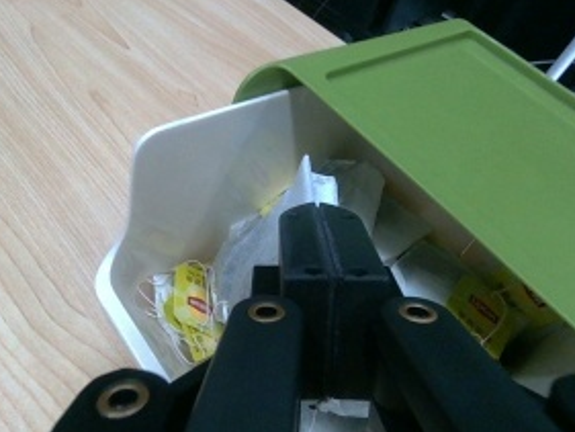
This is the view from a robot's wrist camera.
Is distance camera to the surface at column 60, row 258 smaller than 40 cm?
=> yep
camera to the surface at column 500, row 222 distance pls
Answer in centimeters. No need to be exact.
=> 14 cm
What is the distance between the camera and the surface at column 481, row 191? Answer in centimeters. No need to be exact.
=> 15 cm
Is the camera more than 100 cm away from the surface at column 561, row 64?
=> yep
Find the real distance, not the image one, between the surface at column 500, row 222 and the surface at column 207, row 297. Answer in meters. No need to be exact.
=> 0.12 m
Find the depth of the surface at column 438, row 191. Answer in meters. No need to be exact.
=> 0.14 m
